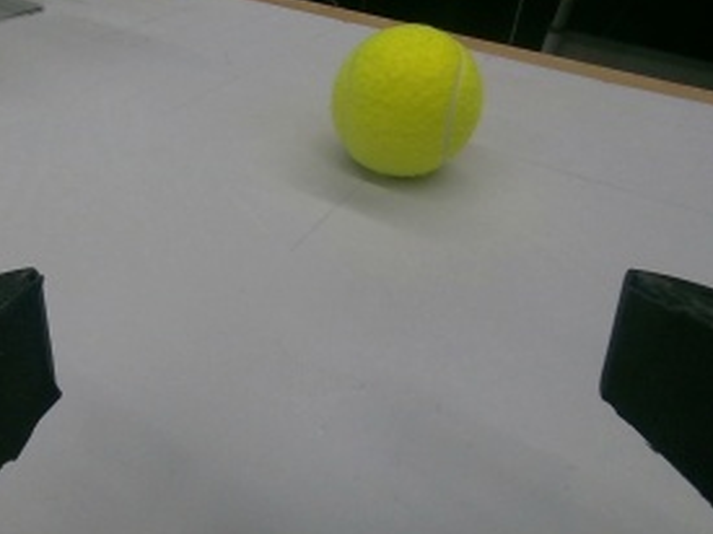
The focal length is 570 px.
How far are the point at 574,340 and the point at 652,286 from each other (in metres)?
0.123

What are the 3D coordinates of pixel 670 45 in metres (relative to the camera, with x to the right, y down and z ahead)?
(0.699, -0.500, 1.376)

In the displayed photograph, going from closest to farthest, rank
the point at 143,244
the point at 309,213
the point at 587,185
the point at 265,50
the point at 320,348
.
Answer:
the point at 320,348
the point at 143,244
the point at 309,213
the point at 587,185
the point at 265,50

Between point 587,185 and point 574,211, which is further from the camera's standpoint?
point 587,185

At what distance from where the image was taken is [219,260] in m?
0.210

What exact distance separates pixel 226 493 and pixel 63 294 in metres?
0.095

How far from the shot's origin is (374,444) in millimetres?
160

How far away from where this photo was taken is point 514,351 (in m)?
0.197

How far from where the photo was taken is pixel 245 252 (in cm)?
21.6

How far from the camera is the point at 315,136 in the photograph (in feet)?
0.978

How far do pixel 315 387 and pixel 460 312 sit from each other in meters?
0.065

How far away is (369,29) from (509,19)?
1.124m

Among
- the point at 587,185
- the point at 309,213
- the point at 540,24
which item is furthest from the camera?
the point at 540,24

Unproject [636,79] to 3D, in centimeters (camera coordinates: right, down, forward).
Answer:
(20.1, -13.7, 44.1)

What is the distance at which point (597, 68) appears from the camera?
0.450m

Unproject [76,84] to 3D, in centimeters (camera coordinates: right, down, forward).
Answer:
(-16.5, -10.8, 31.4)

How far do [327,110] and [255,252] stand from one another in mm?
138

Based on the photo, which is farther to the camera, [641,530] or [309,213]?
[309,213]

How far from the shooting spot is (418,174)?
0.260 meters

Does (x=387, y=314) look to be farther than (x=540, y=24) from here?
No

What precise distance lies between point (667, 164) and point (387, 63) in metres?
0.178

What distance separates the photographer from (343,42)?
1.372ft

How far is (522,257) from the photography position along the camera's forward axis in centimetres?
23.9
